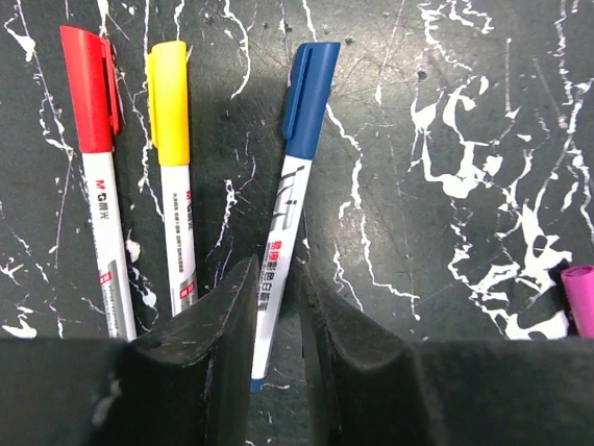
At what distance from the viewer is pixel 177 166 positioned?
0.144 metres

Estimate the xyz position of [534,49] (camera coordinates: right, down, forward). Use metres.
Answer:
(0.087, -0.063, 0.150)

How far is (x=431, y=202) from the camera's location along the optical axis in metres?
0.163

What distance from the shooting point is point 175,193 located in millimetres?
146

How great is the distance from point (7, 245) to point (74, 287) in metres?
0.030

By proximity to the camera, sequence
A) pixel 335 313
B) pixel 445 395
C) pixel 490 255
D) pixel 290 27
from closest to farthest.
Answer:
pixel 445 395 < pixel 335 313 < pixel 290 27 < pixel 490 255

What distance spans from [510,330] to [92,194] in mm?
181

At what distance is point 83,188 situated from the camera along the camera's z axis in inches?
6.05

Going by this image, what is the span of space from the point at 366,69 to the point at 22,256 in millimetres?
153

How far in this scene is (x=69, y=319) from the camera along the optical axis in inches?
6.60

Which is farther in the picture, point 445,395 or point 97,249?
point 97,249

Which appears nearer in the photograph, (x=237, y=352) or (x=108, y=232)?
(x=237, y=352)

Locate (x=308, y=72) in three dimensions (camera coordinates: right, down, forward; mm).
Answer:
(4, -51, 138)

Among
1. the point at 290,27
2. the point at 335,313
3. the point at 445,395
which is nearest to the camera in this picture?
the point at 445,395

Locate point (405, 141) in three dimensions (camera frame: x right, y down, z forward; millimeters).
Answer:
(41, -31, 156)

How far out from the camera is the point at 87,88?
5.29 inches

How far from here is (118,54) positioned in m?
0.142

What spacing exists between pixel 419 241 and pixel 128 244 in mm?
117

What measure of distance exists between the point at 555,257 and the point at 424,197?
6.4cm

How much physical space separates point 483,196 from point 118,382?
0.515 ft

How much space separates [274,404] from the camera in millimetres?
185

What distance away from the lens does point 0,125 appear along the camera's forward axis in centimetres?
14.5

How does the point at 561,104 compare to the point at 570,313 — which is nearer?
the point at 561,104
